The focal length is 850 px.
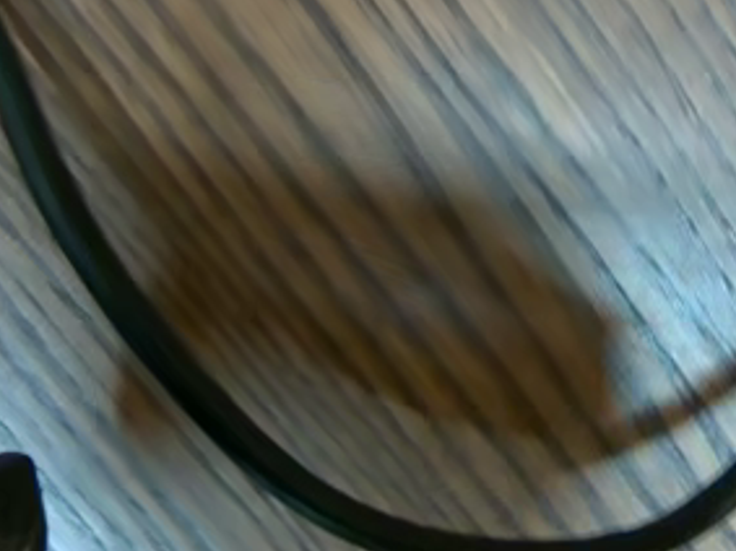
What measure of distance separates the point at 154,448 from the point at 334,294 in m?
0.03

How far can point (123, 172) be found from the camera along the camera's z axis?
11.2cm

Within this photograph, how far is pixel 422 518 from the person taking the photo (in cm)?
12.5

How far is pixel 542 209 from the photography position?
11.7 cm

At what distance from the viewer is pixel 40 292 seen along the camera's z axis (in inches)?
4.51

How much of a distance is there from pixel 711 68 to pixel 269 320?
0.07 metres

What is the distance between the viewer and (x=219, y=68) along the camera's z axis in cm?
11.0

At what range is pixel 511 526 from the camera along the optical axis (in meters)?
0.13

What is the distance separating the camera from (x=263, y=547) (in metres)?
0.12

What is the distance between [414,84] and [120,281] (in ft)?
0.15

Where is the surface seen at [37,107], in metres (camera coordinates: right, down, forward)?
(-0.042, -0.022, 0.109)

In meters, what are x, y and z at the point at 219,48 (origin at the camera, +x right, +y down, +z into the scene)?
(-0.019, -0.030, 0.110)

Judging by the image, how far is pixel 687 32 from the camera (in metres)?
0.11

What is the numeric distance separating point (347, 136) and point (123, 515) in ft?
0.20

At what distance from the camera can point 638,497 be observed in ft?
0.41

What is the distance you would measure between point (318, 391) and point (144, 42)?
5.2 centimetres

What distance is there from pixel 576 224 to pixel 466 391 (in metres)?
0.03

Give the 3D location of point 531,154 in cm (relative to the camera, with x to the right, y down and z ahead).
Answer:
(2.3, -1.7, 11.5)
